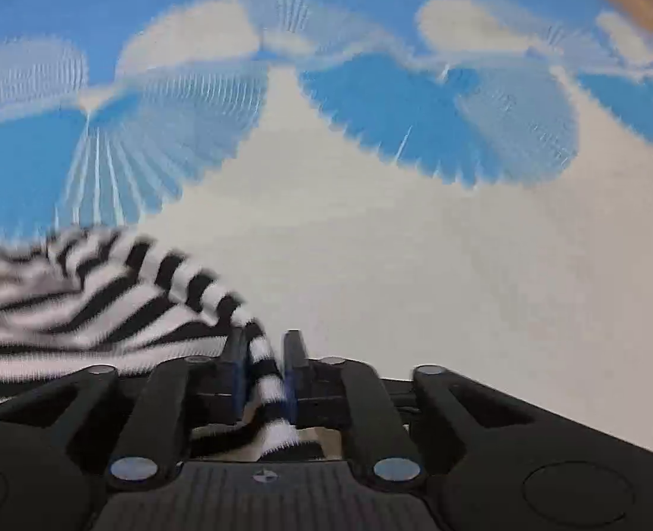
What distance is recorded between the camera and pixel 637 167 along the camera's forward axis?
0.335 metres

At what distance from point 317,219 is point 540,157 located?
196 mm

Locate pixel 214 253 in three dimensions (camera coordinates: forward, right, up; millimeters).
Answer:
(246, -64, 7)

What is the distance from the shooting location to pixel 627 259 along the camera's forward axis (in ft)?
0.899

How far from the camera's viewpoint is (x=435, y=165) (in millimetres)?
302

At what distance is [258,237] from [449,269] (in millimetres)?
114

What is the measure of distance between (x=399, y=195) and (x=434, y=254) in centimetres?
4.8

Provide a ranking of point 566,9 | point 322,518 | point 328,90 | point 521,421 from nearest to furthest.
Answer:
point 322,518 → point 521,421 → point 328,90 → point 566,9

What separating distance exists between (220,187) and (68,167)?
0.118 metres

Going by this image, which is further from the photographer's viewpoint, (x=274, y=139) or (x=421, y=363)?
(x=274, y=139)

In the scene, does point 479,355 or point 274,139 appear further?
point 274,139

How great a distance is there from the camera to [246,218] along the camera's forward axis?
26.2 cm

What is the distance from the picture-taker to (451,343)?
23.0 cm

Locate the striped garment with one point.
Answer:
[44,312]

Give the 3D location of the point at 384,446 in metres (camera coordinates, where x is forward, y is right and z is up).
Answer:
(0.066, 0.010, -0.029)

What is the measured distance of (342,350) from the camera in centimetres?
22.2

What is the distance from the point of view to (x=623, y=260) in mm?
273

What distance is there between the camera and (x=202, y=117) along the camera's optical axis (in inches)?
12.30
